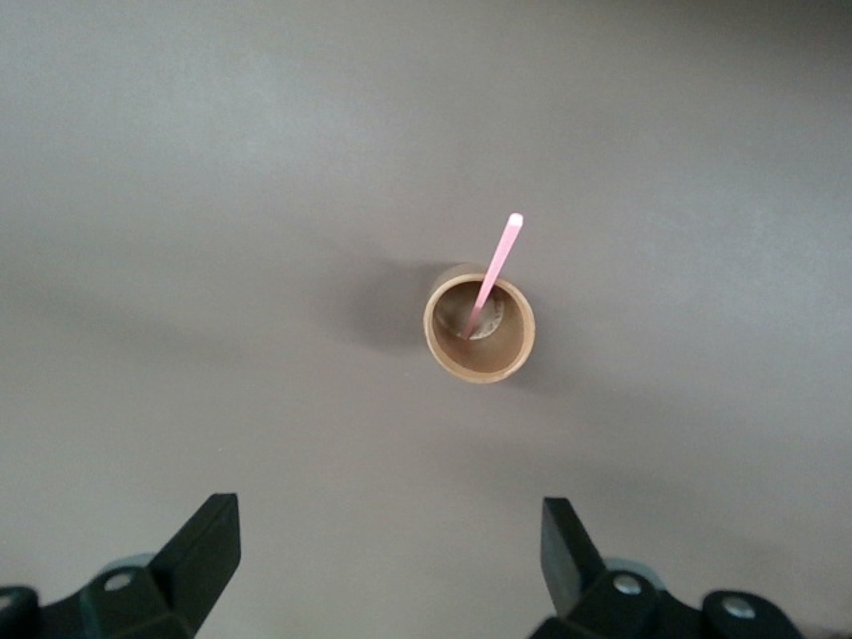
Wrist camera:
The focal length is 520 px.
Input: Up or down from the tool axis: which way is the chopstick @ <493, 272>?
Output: up
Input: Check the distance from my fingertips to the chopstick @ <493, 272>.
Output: 211 millimetres
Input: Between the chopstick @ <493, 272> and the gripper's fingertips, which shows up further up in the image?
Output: the chopstick @ <493, 272>
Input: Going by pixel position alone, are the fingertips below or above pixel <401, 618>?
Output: above
